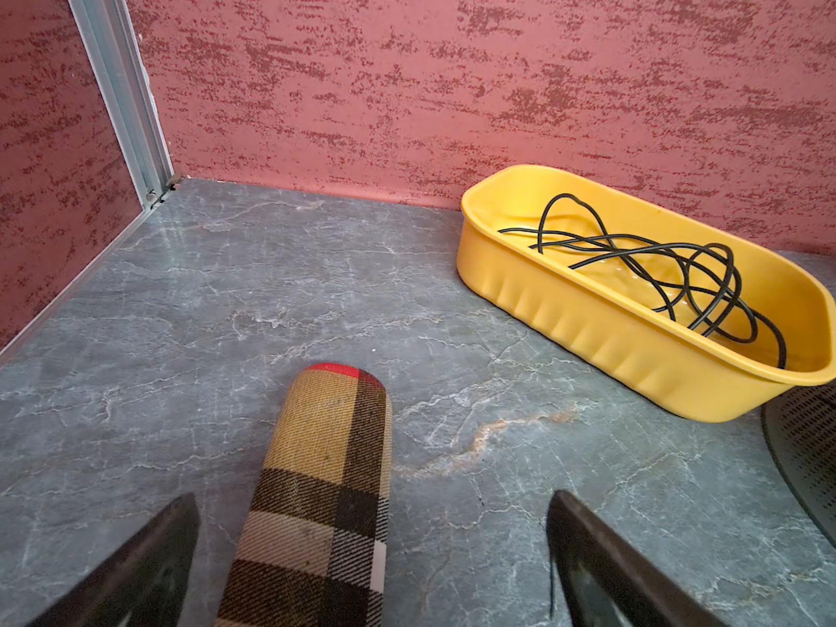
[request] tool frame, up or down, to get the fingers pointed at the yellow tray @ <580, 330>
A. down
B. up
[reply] A.
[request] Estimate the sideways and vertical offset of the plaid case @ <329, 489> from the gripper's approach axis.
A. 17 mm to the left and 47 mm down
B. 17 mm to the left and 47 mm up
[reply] A.
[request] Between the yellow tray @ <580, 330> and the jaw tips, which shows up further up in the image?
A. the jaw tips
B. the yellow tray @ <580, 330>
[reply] B.
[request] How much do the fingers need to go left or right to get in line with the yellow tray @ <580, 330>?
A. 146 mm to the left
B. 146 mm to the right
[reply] B.
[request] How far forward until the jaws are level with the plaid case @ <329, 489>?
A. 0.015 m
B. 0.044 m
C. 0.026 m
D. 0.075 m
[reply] B.
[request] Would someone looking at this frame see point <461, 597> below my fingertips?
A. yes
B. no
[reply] A.
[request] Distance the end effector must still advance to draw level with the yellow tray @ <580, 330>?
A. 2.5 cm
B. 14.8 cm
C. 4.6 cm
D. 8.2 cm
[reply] B.
